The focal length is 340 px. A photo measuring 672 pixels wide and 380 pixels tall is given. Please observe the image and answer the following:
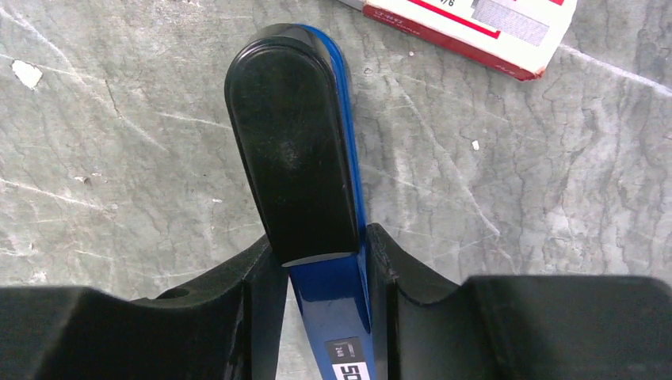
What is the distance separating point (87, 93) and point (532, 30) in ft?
0.55

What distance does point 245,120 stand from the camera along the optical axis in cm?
8.5

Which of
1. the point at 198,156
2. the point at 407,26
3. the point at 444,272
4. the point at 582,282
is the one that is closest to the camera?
the point at 582,282

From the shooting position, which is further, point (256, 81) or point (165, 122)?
point (165, 122)

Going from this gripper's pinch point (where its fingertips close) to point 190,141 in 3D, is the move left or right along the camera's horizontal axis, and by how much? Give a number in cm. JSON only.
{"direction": "left", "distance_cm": 5.7}

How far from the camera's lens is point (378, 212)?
0.16 m

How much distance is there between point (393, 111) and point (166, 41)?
3.64 inches

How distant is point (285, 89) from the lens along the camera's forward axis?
8.1 centimetres

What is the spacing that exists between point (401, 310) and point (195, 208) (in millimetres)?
119

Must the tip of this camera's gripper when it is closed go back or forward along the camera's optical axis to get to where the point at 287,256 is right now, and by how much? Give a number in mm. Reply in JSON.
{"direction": "back", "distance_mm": 41}

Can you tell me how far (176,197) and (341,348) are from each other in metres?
0.09

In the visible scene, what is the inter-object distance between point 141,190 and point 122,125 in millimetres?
28

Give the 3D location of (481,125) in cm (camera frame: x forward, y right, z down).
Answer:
(14.7, 6.0, -2.7)

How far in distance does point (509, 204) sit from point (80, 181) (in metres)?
0.19

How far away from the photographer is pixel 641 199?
0.16 m

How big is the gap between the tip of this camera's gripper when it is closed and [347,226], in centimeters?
4.7

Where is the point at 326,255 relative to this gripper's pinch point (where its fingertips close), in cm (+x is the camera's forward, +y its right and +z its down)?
(-4.1, 0.1, 0.2)

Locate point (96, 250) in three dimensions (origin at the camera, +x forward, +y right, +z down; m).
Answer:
(0.155, -0.112, 0.028)

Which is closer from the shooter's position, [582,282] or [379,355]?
[582,282]

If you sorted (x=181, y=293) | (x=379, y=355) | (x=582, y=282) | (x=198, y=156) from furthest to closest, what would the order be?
(x=198, y=156), (x=379, y=355), (x=181, y=293), (x=582, y=282)

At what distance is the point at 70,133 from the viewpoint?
0.14 metres

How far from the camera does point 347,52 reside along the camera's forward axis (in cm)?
13.5

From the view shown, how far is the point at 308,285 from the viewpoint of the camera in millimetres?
116

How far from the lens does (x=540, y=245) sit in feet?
0.55

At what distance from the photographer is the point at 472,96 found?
143mm

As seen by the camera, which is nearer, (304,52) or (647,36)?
(304,52)

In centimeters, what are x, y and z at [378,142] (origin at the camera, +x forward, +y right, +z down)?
(14.7, 1.5, -2.0)
